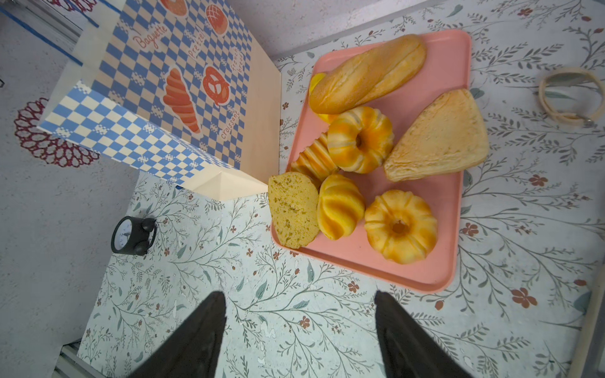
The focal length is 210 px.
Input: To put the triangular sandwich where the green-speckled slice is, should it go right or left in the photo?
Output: left
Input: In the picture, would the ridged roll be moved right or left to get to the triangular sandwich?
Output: right
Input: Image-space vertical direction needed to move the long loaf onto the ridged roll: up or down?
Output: down
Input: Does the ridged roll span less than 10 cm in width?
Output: yes
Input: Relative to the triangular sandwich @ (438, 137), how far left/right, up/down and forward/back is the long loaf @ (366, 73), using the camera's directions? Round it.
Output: left by 7 cm, then up by 10 cm, then forward by 5 cm
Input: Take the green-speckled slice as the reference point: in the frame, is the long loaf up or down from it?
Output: up
